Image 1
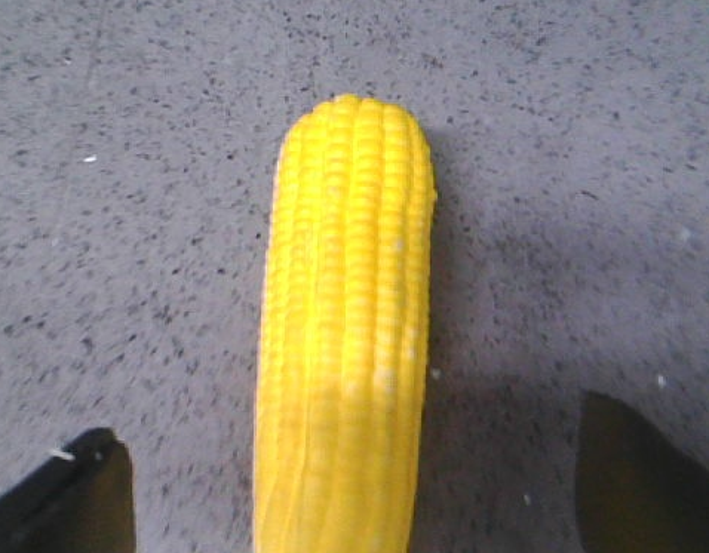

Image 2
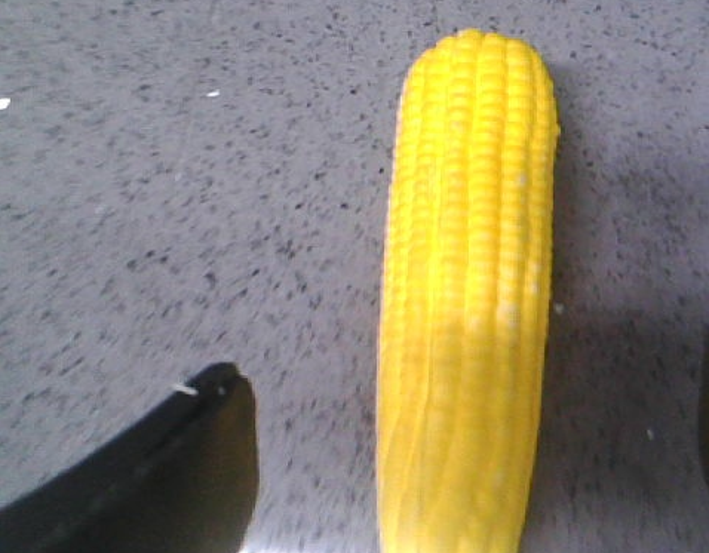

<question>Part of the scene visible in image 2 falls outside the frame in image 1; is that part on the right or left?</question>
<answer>left</answer>
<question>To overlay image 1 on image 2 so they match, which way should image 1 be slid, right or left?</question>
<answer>right</answer>
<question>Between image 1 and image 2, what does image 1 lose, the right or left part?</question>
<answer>left</answer>
